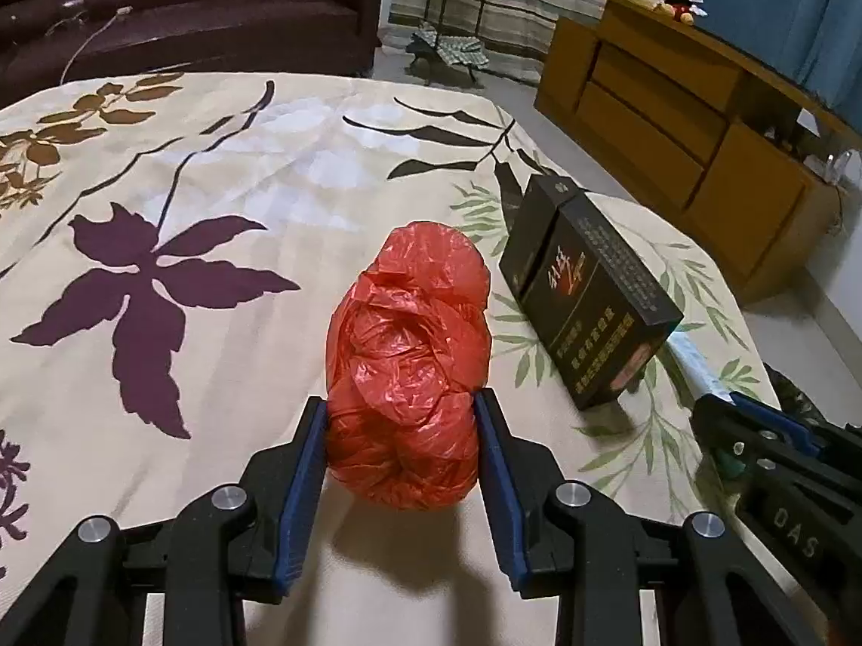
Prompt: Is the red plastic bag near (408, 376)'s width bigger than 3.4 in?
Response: No

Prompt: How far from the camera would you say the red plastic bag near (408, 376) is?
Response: Approximately 10.6 cm

